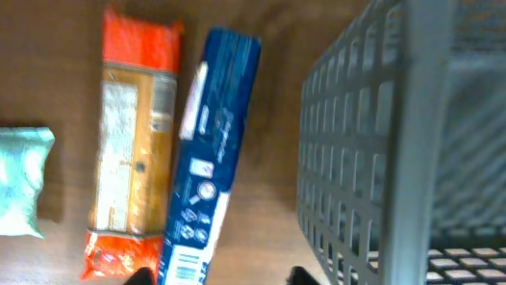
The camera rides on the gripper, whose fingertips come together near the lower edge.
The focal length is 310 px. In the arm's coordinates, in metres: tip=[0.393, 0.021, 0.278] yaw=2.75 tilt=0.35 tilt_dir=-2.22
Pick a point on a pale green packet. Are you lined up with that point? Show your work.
Pale green packet: pixel (13, 148)
Spot straight below the gripper: (211, 180)
Offset right in the picture ~ -0.211 m
Offset up in the picture ~ 0.030 m
Picture right, in the arm's axes = (cos(yaw), sin(yaw)) = (cos(2.75), sin(2.75)) = (-0.924, 0.382)
Picture up, in the arm's axes = (-sin(yaw), cos(yaw)) = (-0.382, -0.924)
Move = offset right * picture right + offset up * picture up = -0.211 * (-0.924, 0.382) + 0.030 * (-0.382, -0.924) = (0.184, -0.108) m
Target = tip + move = (0.393, 0.021) + (0.184, -0.108) = (0.577, -0.087) m
Length of the move = sqrt(0.184**2 + (-0.108)**2) = 0.213 m
Lined up (within 0.02 m)? 0.213 >= 0.02, so no
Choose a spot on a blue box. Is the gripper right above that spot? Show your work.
Blue box: pixel (220, 90)
Spot straight below the gripper: (211, 180)
Offset right in the picture ~ 0.008 m
Offset up in the picture ~ 0.090 m
Picture right, in the arm's axes = (cos(yaw), sin(yaw)) = (cos(2.75), sin(2.75)) = (-0.924, 0.382)
Picture up, in the arm's axes = (-sin(yaw), cos(yaw)) = (-0.382, -0.924)
Move = offset right * picture right + offset up * picture up = 0.008 * (-0.924, 0.382) + 0.090 * (-0.382, -0.924) = (-0.042, -0.080) m
Target = tip + move = (0.393, 0.021) + (-0.042, -0.080) = (0.351, -0.059) m
Length of the move = sqrt((-0.042)**2 + (-0.080)**2) = 0.090 m
Lined up (within 0.02 m)? 0.090 >= 0.02, so no
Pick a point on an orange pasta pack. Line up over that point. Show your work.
Orange pasta pack: pixel (139, 42)
Spot straight below the gripper: (211, 180)
Offset right in the picture ~ -0.074 m
Offset up in the picture ~ 0.140 m
Picture right, in the arm's axes = (cos(yaw), sin(yaw)) = (cos(2.75), sin(2.75)) = (-0.924, 0.382)
Picture up, in the arm's axes = (-sin(yaw), cos(yaw)) = (-0.382, -0.924)
Move = offset right * picture right + offset up * picture up = -0.074 * (-0.924, 0.382) + 0.140 * (-0.382, -0.924) = (0.015, -0.158) m
Target = tip + move = (0.393, 0.021) + (0.015, -0.158) = (0.408, -0.137) m
Length of the move = sqrt(0.015**2 + (-0.158)**2) = 0.159 m
Already lined up (within 0.02 m)? 0.159 >= 0.02, so no
